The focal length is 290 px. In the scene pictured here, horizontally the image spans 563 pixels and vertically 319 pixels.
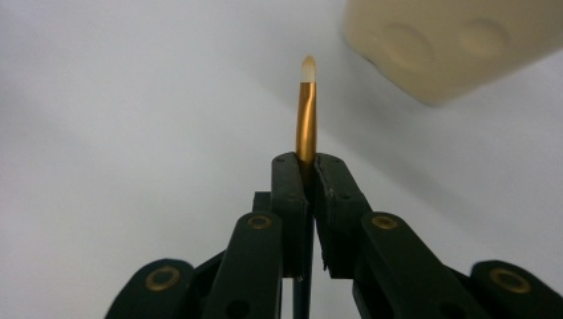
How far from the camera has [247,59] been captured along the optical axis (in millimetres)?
178

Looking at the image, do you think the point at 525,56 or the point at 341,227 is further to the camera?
the point at 525,56

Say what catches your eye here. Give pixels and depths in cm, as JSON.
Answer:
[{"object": "holder cup", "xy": [450, 45], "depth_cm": 11.0}]

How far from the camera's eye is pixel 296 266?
2.63 inches

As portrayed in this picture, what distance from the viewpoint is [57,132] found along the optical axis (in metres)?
0.18

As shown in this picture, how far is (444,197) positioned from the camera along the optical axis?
166mm

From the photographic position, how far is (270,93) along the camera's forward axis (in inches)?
6.94

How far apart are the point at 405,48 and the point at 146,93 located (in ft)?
0.49

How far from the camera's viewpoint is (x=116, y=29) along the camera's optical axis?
0.608 feet

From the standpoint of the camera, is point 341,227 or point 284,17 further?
point 284,17

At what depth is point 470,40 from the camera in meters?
0.10

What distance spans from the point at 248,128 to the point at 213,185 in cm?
4.1

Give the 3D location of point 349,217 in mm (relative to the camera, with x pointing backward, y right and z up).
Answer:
(-67, 16, -13)

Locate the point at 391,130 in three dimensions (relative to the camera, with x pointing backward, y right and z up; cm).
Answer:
(-17.0, 6.6, 1.7)

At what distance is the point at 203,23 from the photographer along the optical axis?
0.18m

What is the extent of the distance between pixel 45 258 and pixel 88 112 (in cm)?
9.6
